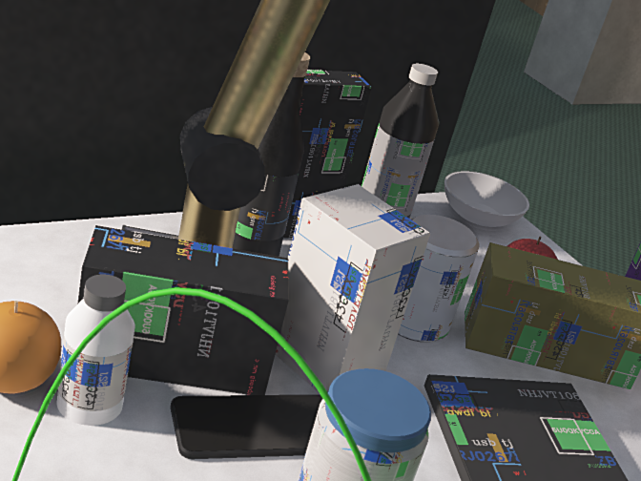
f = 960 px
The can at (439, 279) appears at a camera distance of 92 cm.
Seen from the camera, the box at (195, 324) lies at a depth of 79 cm.
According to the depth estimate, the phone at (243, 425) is 79 cm from the camera.
